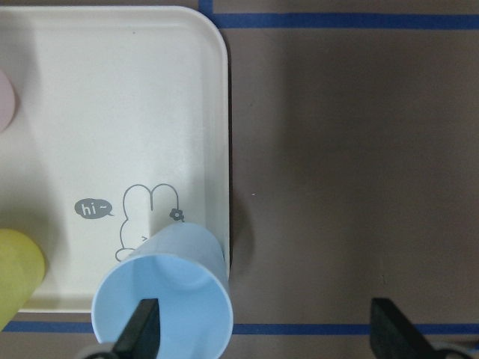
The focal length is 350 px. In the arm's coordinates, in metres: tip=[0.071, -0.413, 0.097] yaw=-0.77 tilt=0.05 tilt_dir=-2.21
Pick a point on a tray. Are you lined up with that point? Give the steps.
Tray: at (114, 143)
Where the gripper would land: (257, 231)
Gap right in the image: about -0.104 m
Gap up in the image: about 0.071 m
Image right, in the arm's axes = (cos(yaw), sin(yaw)) = (cos(-0.77), sin(-0.77)) = (0.718, -0.696)
Image up, in the arm's axes = (-sin(yaw), cos(yaw)) = (0.696, 0.718)
Move = gap right * image right + gap up * image up = -0.104 * (0.718, -0.696) + 0.071 * (0.696, 0.718) = (-0.025, 0.123) m
Target = tip + move = (0.071, -0.413) + (-0.025, 0.123) = (0.046, -0.290) m
Distance to move = sqrt((-0.025)^2 + 0.123^2) = 0.126 m
Lined up (within 0.02 m)? 0.126 >= 0.02, so no
